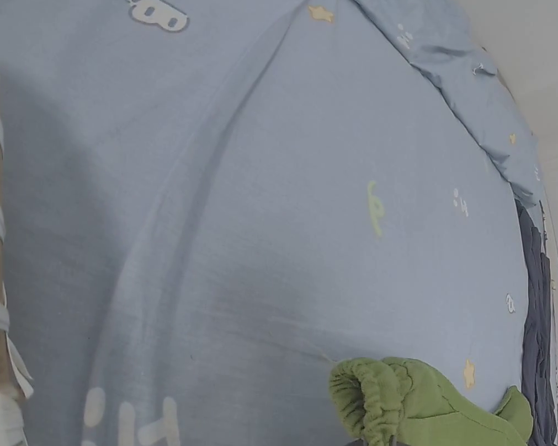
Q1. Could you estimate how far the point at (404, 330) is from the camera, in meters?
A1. 0.213

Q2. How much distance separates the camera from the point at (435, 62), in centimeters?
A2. 41.7

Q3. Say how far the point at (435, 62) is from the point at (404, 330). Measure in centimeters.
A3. 44.7

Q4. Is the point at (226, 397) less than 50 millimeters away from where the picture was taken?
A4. no

